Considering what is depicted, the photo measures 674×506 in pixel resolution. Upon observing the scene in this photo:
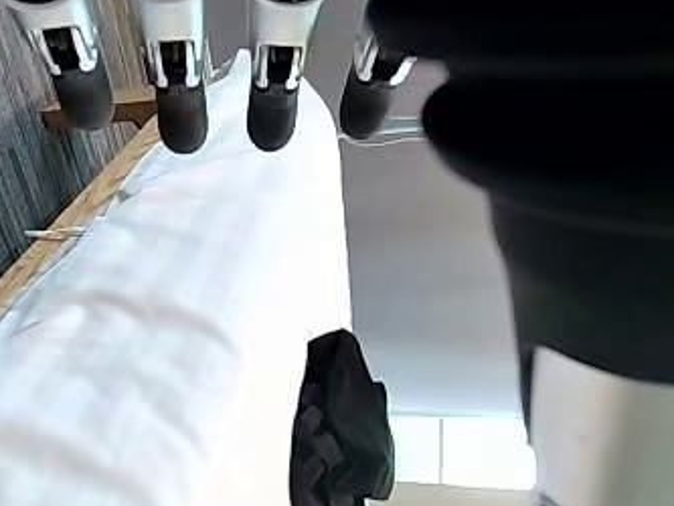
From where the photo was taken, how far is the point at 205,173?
0.797 metres

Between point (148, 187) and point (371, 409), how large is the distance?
0.373m

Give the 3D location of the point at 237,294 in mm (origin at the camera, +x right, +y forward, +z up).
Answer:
(-94, 588, -39)

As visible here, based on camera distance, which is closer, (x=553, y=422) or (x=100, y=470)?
(x=553, y=422)

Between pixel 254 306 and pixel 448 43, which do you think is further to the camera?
pixel 254 306

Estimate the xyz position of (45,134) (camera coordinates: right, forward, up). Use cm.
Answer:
(-55.3, 116.3, 22.5)

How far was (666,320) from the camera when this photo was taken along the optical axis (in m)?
0.064

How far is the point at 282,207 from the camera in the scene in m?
0.766

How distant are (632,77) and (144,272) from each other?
575 mm

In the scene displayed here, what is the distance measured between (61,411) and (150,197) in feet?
1.238

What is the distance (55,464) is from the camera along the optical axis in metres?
0.344

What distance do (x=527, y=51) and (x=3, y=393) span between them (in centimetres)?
44.4

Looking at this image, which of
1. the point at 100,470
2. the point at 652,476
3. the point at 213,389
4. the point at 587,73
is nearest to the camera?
the point at 587,73

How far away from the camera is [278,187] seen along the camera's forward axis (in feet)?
2.621

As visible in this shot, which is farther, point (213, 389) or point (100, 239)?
point (100, 239)

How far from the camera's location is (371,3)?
0.220 feet

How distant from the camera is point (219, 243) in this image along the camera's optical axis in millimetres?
665

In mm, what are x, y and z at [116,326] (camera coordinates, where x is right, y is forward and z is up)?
(-186, 515, -62)

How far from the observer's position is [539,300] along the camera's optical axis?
7.2 cm

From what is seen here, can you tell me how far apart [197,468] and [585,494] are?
1.157 feet

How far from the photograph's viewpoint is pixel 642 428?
7.3 cm

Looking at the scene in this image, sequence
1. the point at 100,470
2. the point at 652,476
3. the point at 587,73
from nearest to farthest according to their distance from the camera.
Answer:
the point at 587,73
the point at 652,476
the point at 100,470

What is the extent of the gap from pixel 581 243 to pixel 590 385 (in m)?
0.019
